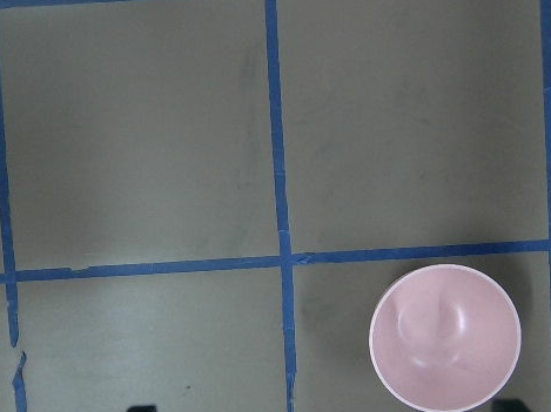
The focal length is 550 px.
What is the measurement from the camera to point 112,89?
47.4cm

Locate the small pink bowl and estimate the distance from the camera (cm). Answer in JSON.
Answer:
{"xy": [445, 338], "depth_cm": 47.3}

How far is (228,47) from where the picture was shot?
1.548 ft

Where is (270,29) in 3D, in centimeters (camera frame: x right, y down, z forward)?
(-0.4, -15.1, 47.1)

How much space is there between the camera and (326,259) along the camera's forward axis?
18.76 inches

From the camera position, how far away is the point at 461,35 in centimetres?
46.8

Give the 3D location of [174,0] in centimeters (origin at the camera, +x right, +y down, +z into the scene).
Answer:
(-8.6, -17.6, 47.1)

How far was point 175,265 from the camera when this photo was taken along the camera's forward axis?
47.8 centimetres

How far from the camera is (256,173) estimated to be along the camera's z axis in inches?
18.69

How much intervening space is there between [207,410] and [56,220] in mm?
214

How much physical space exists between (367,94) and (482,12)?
120mm

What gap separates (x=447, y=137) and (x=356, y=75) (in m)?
0.095

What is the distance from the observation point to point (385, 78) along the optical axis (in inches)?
18.52

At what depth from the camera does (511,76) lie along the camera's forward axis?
469mm
